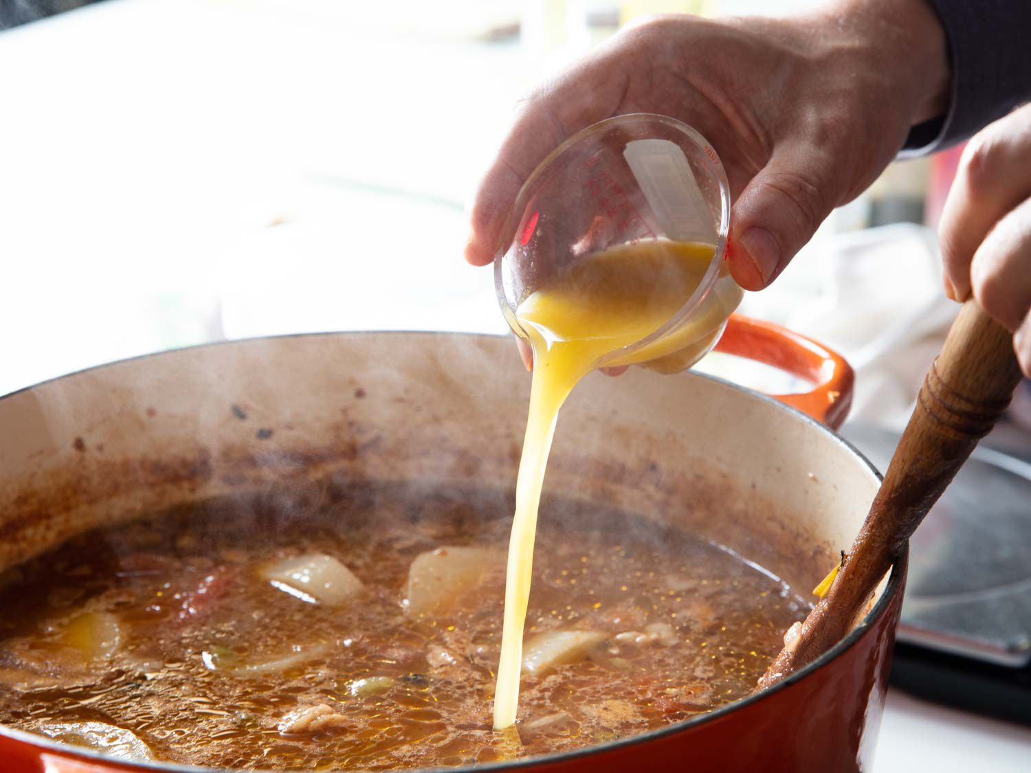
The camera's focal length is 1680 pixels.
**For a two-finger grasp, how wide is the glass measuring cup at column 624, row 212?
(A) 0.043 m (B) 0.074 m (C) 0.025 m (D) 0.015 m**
B

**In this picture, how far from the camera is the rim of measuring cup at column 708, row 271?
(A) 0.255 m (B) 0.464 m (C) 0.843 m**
B

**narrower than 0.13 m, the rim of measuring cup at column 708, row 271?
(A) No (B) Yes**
B

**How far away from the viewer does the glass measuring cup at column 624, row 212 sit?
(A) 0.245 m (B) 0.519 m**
B

